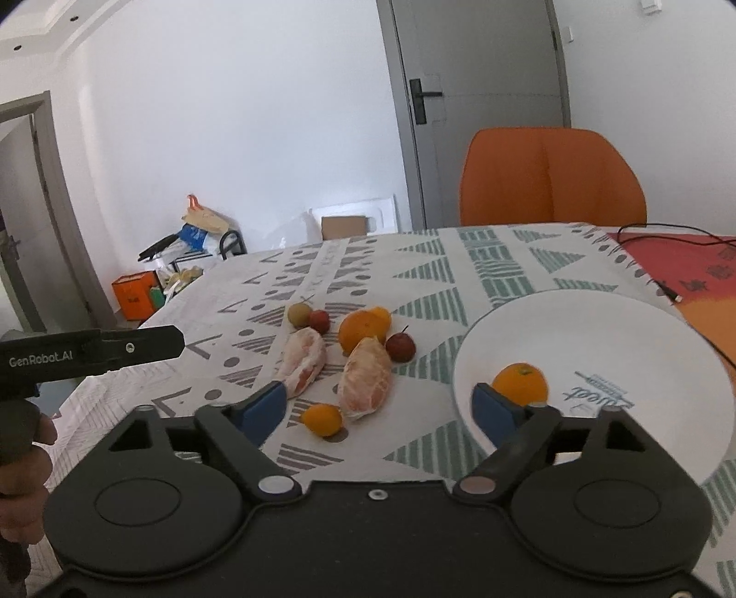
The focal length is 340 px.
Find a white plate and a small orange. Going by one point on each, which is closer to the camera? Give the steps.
White plate: pixel (599, 347), depth ≈ 23.7 cm
Small orange: pixel (361, 324), depth ≈ 29.0 cm
Comparison: 23.7 < 29.0
Closer to the camera: white plate
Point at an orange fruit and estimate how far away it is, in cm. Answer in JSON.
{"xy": [520, 382], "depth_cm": 19.3}
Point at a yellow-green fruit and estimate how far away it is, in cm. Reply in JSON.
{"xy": [300, 312], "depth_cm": 35.6}
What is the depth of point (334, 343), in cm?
32.7
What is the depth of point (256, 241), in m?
1.934
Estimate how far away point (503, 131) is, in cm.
71.6
